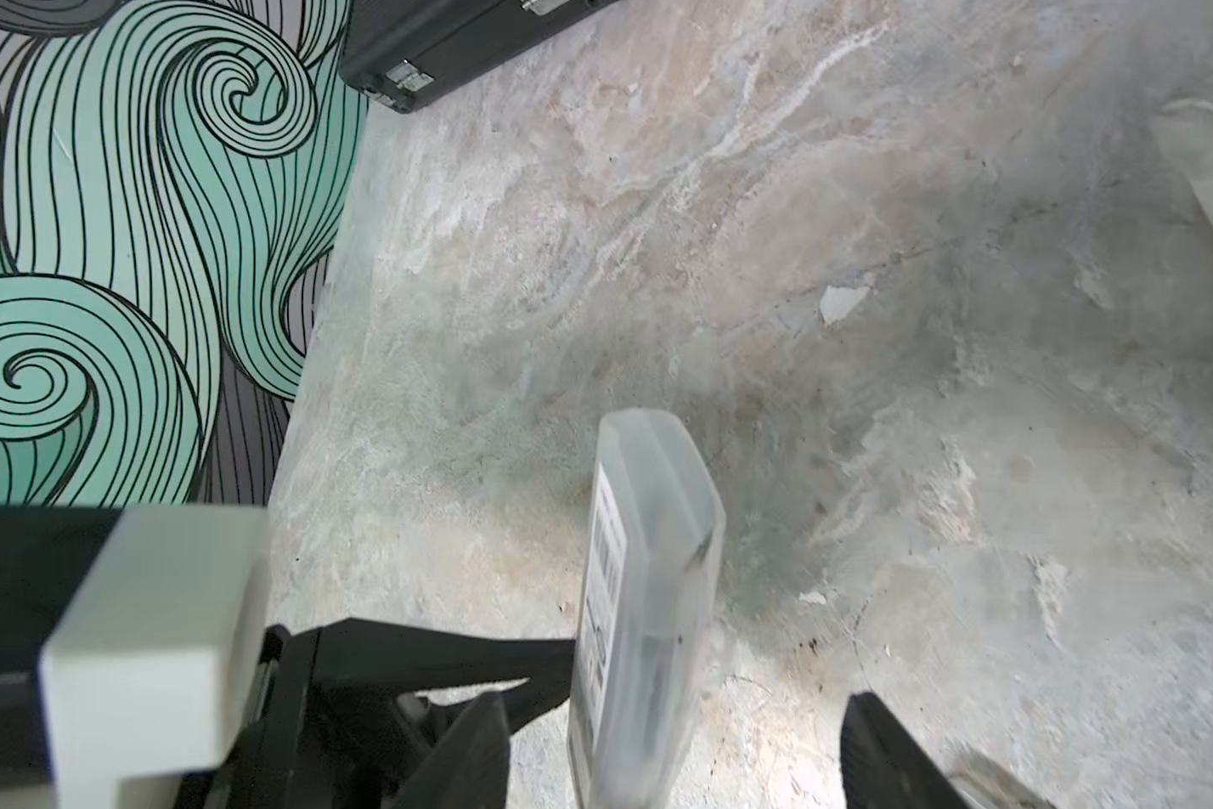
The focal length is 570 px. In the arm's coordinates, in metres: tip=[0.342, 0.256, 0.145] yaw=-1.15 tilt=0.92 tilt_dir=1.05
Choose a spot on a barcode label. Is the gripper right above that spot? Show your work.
Barcode label: at (590, 648)
Where the gripper would land: (902, 636)
Offset right in the picture ≈ -0.045 m
Offset up in the picture ≈ 0.004 m
Picture right, in the arm's axes = (cos(yaw), sin(yaw)) = (cos(-1.15), sin(-1.15)) = (0.408, -0.913)
Picture up, in the arm's axes = (-sin(yaw), cos(yaw)) = (0.913, 0.408)
Move = offset right · picture right + offset up · picture up = -0.045 · (0.408, -0.913) + 0.004 · (0.913, 0.408) = (-0.015, 0.043) m
Goal = tip + move = (0.342, 0.256) + (-0.015, 0.043) = (0.327, 0.299) m
Distance to move = √((-0.015)² + 0.043²) = 0.046 m
Lined up (within 0.02 m)? 0.046 ≥ 0.02, so no
